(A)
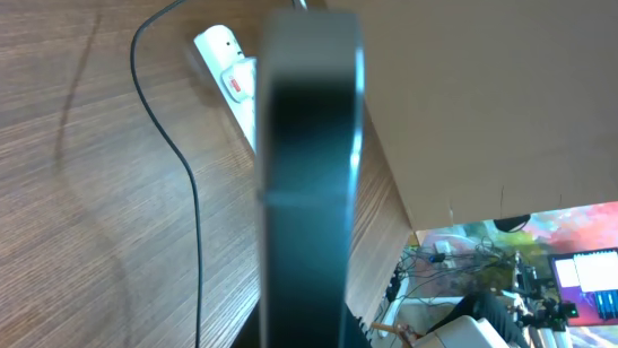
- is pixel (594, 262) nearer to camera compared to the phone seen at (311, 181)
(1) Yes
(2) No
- (2) No
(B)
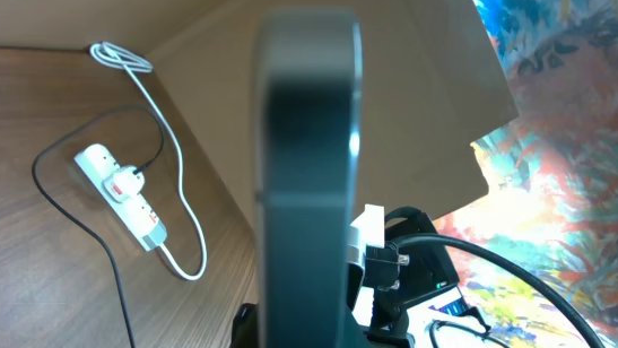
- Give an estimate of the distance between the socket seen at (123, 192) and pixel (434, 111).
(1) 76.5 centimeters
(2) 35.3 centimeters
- (1) 76.5 centimeters
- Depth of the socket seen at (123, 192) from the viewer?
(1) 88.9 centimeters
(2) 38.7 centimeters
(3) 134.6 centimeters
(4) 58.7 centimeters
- (4) 58.7 centimeters
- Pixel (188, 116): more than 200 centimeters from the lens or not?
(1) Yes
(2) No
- (2) No
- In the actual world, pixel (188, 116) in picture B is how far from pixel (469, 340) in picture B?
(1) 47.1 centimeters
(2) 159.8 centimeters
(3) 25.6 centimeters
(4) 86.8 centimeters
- (4) 86.8 centimeters
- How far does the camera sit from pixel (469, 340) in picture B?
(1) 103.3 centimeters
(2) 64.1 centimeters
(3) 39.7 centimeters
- (3) 39.7 centimeters
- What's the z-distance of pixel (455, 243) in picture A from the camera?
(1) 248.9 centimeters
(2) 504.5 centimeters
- (1) 248.9 centimeters
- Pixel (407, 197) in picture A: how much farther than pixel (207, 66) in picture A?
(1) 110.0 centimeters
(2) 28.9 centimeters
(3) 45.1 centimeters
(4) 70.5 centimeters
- (3) 45.1 centimeters
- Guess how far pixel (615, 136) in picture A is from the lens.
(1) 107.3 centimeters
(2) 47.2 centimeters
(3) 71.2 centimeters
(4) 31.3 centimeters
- (3) 71.2 centimeters
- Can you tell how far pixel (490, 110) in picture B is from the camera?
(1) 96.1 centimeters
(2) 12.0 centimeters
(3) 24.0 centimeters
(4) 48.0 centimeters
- (1) 96.1 centimeters
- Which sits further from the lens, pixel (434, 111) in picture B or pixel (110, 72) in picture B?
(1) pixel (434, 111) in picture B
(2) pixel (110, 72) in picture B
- (1) pixel (434, 111) in picture B
